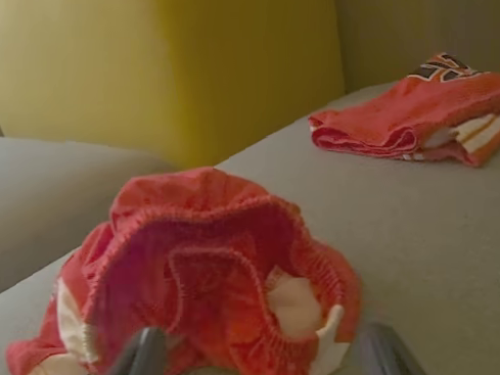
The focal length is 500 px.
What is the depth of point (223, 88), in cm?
74.6
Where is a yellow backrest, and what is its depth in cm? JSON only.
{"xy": [150, 34], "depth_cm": 73.0}
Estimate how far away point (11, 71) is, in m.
1.213
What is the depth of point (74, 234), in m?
0.674
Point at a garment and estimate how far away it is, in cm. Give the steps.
Pixel: (205, 267)
Opposite edges: (181, 172), (184, 371)
Size in pixels = √((184 − 181)² + (371 − 172)²) = 199 px
Physical size ≈ 10.6 cm
Distance from the camera = focal length × physical size ÷ size in pixels = 500 × 10.6 ÷ 199 = 26.6 cm
